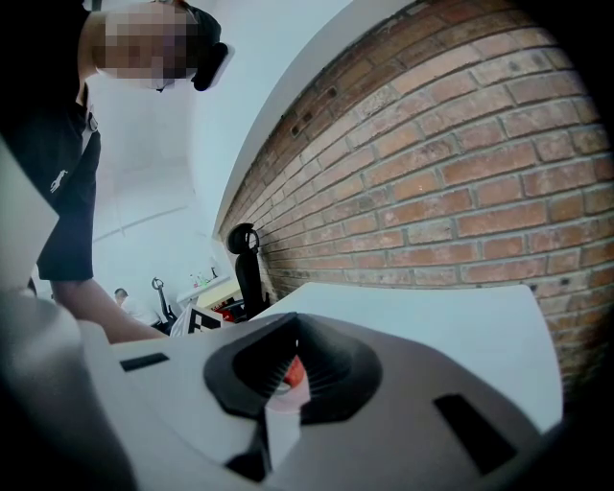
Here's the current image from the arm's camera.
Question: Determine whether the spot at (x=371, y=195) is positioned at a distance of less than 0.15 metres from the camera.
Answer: no

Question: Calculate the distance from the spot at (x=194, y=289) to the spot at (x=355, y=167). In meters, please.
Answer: Estimated: 2.113 metres.

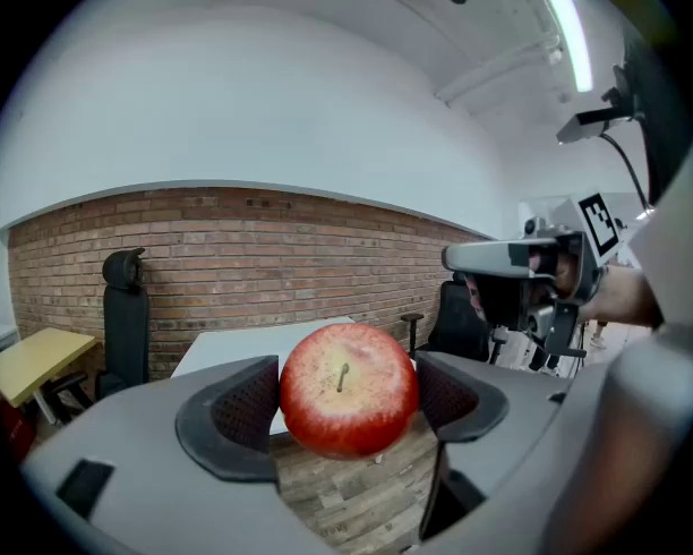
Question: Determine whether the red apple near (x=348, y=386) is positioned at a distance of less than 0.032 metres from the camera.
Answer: no

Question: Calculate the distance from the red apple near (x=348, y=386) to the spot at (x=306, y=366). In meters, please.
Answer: Estimated: 0.025 metres.

